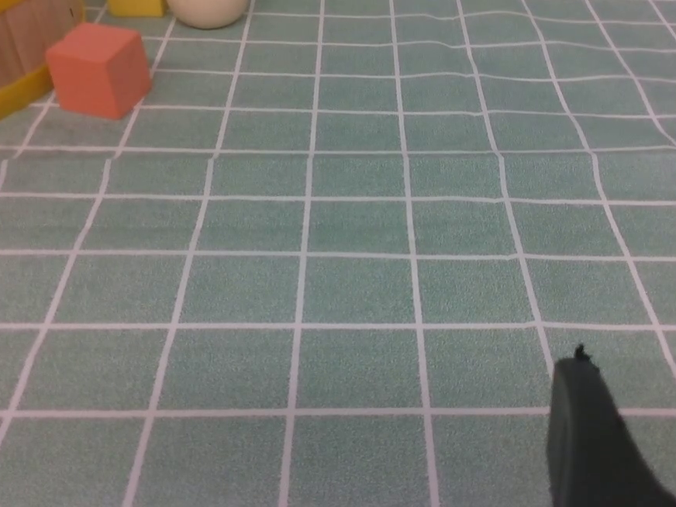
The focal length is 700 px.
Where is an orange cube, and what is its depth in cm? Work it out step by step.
Location: (97, 60)
Edges: (91, 114), (106, 26)
Span in pixels = √((106 - 91)² + (114 - 26)²) = 89 px
Physical span ≈ 4.9 cm
Distance from the camera = focal length × physical span / span in pixels = 700 × 4.9 / 89 = 38.5 cm
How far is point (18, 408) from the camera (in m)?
0.244
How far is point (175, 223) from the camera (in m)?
0.313
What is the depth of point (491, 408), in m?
0.241
